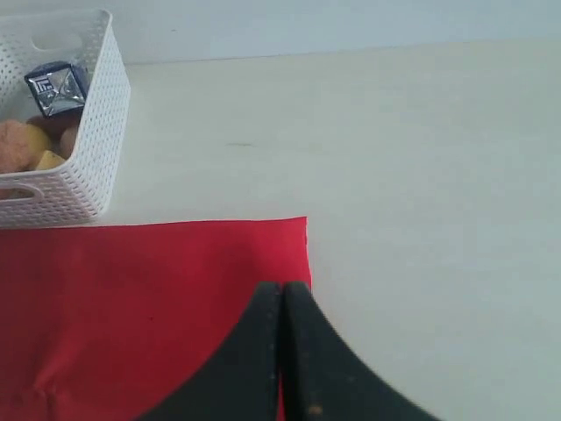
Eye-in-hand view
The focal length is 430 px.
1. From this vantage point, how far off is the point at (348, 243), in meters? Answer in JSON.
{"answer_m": 0.381}
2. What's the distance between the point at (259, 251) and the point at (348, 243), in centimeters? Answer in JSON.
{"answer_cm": 8.1}
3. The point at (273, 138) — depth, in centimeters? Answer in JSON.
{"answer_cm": 45.7}
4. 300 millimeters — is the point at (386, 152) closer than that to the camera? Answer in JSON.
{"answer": false}
